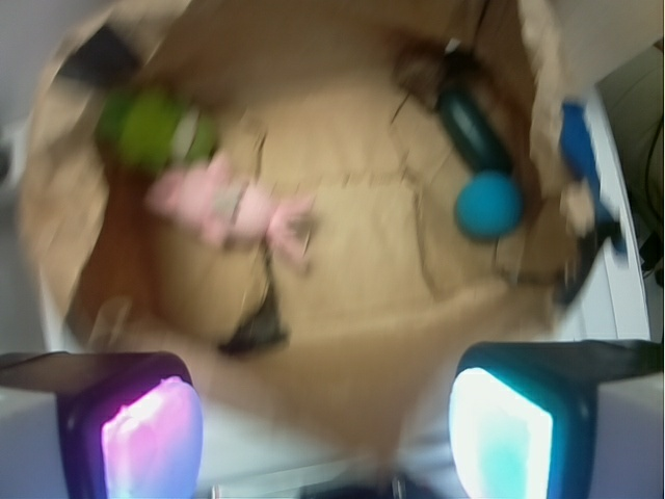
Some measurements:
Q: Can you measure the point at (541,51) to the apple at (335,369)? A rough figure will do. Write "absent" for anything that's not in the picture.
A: absent
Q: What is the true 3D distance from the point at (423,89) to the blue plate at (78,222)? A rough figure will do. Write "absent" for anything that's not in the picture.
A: absent
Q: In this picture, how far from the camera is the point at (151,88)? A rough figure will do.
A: Around 20 cm.
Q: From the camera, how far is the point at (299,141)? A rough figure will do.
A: Around 24 cm.
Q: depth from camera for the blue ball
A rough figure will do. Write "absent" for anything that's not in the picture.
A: Around 21 cm.
